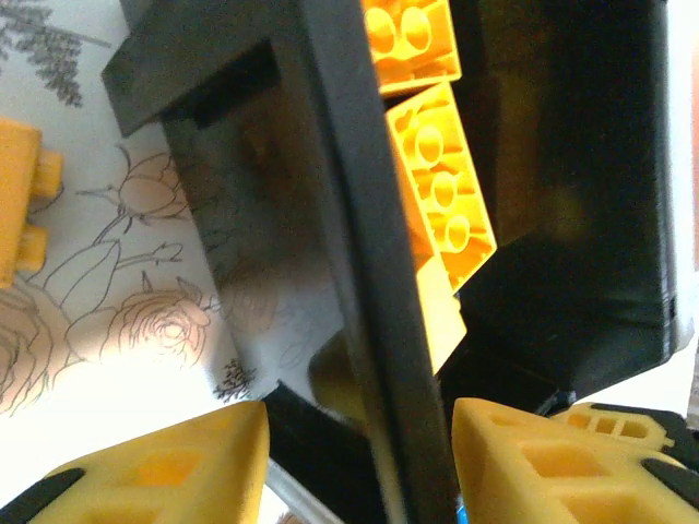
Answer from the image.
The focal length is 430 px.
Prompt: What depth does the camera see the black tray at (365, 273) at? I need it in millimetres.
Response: It's 54mm away.

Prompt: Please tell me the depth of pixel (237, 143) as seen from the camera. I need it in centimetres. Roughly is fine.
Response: Roughly 8cm.

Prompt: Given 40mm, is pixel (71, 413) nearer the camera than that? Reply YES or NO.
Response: NO

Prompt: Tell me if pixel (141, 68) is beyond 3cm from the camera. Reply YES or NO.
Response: YES

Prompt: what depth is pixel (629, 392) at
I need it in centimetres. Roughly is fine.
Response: Around 41cm.

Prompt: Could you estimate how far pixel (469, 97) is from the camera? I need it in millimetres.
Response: Depth: 153mm.

